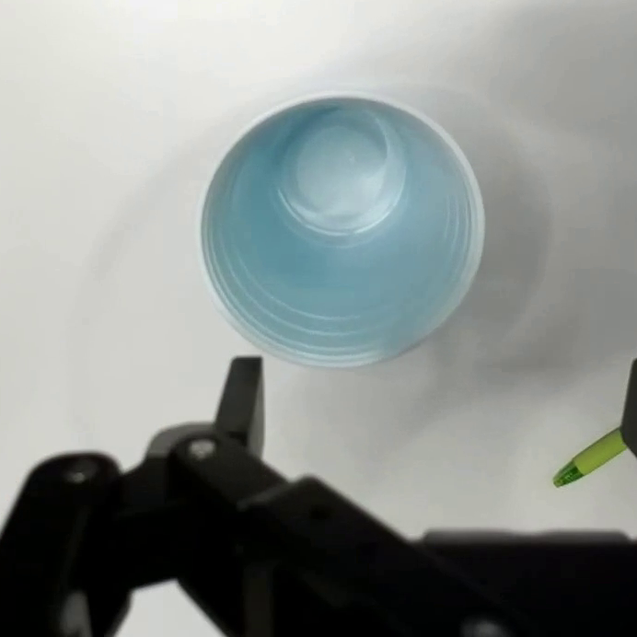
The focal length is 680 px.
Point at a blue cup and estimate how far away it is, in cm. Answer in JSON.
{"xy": [344, 219], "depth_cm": 33.2}
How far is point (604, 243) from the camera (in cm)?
34.3
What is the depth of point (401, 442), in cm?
39.1
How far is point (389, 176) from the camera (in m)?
0.322
